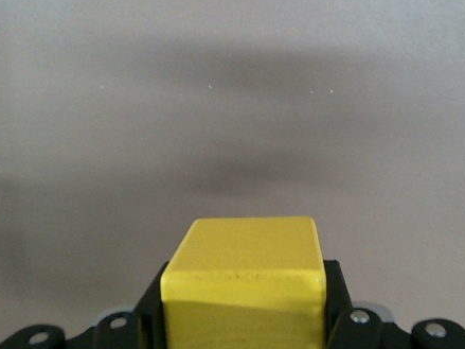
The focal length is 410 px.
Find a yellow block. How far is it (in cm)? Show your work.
Pixel: (244, 278)
Opposite edges: (162, 300), (324, 300)
Size in pixels = 324 - 162 = 162 px
True size ≈ 4.8 cm
Depth = focal length · true size / size in pixels = 410 · 4.8 / 162 = 12.1 cm
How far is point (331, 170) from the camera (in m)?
0.356
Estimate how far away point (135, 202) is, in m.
0.392
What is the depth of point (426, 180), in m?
0.345
